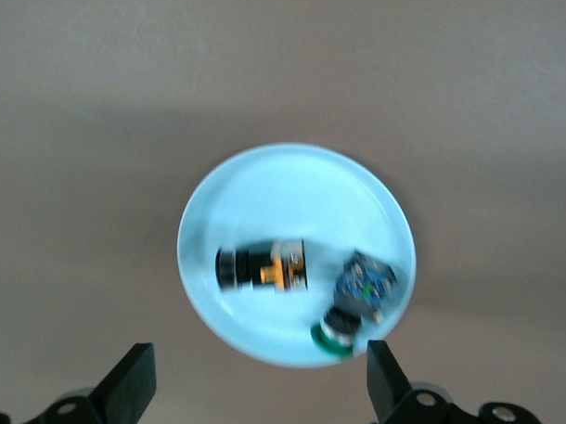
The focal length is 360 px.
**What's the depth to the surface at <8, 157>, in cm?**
around 31.4 centimetres

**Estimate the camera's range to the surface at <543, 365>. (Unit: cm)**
around 29.1 centimetres

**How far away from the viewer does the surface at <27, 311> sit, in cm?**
around 36.2 centimetres

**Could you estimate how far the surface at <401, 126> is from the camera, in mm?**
around 256 millimetres

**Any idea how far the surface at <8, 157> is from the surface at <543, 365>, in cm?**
around 48.7 centimetres

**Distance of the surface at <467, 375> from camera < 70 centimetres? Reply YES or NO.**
YES

